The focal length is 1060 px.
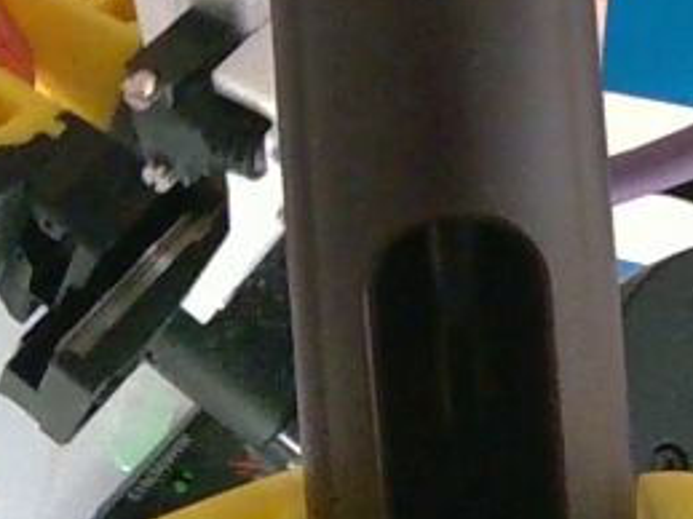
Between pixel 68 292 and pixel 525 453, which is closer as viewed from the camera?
pixel 525 453

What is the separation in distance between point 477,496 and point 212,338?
151mm

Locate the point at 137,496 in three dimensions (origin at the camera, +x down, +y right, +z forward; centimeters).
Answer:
(10.7, -9.4, 51.3)

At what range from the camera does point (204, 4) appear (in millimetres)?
159

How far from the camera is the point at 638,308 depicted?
0.16 metres

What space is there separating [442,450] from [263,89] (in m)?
0.09

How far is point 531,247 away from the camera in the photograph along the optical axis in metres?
0.07

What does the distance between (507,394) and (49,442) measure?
401 mm

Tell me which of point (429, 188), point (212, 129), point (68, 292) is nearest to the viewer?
point (429, 188)

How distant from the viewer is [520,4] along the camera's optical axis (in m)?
0.07

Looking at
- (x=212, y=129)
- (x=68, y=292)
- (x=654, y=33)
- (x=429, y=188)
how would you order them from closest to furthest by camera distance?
(x=429, y=188) → (x=212, y=129) → (x=68, y=292) → (x=654, y=33)

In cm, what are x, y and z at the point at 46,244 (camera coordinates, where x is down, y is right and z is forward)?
(-0.3, -5.8, 21.6)

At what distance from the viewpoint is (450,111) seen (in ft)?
0.24

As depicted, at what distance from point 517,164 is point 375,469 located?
2.3 centimetres

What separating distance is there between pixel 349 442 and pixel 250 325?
0.490 ft

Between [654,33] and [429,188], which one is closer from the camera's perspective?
[429,188]

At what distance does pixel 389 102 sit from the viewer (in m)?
0.07

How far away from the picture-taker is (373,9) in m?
0.07

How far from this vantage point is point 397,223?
0.241 ft

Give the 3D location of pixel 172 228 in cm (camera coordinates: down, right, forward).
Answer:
(-0.7, -3.4, 21.4)

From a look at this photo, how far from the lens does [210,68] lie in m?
0.16
